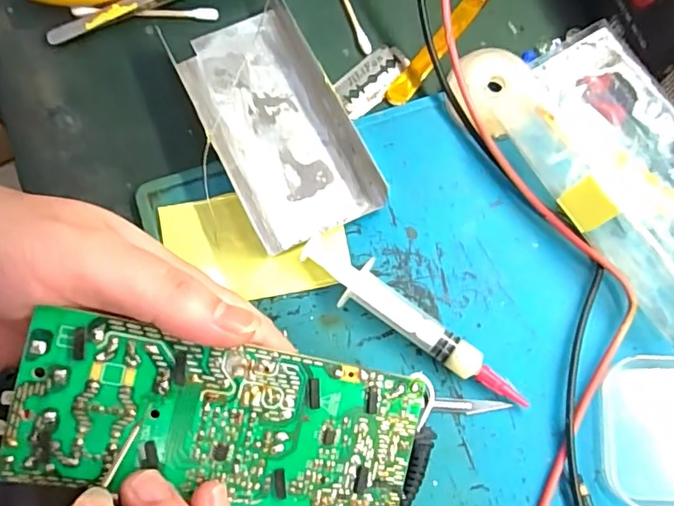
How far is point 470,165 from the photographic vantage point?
0.262 meters

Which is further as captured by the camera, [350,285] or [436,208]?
[436,208]

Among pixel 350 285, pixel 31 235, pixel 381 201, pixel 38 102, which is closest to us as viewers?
pixel 31 235

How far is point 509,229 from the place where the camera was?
0.249 metres

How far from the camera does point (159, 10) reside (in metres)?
0.292

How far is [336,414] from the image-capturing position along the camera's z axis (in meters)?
0.189

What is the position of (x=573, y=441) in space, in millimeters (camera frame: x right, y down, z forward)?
(101, 80, 213)

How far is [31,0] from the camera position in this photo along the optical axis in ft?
0.958

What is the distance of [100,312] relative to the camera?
17.7cm

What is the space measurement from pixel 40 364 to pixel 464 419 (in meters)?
0.160

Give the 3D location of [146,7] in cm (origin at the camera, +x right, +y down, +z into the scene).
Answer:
(-9.4, -12.1, 29.0)

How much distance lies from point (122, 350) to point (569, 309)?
0.609ft

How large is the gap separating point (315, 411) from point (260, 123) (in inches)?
5.80

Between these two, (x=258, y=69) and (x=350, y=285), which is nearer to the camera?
(x=350, y=285)

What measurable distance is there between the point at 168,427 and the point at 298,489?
50 mm

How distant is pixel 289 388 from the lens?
18.6 cm

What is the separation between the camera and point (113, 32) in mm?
291

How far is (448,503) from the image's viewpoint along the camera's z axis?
0.210 m

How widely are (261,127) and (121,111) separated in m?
0.070

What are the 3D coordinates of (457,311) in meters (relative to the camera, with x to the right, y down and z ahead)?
(0.055, 0.027, 0.237)

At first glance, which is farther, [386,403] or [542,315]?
[542,315]

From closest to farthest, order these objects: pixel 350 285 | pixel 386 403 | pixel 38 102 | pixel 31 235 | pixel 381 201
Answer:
pixel 31 235 < pixel 386 403 < pixel 350 285 < pixel 381 201 < pixel 38 102

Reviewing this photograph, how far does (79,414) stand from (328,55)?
20.3 cm
